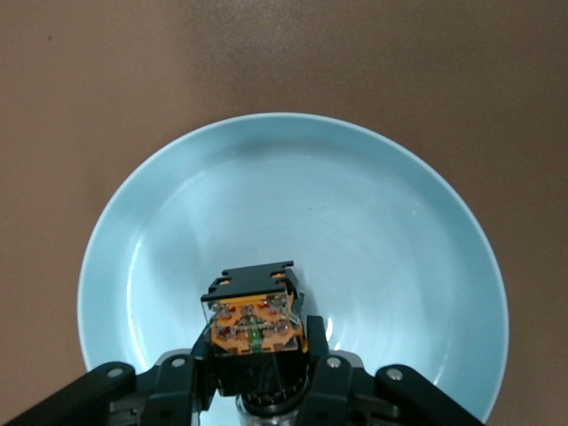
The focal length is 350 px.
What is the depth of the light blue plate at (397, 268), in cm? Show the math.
Real size ≈ 17.1 cm
Edges: (95, 228), (502, 281)
Apparent size = sqrt((502 - 95)^2 + (281 - 228)^2) = 410 px
Distance from the camera = focal length * real size / apparent size = 350 * 17.1 / 410 = 14.6 cm
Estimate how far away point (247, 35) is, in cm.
15.3
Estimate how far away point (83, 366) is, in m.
0.183
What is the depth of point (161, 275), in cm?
16.2
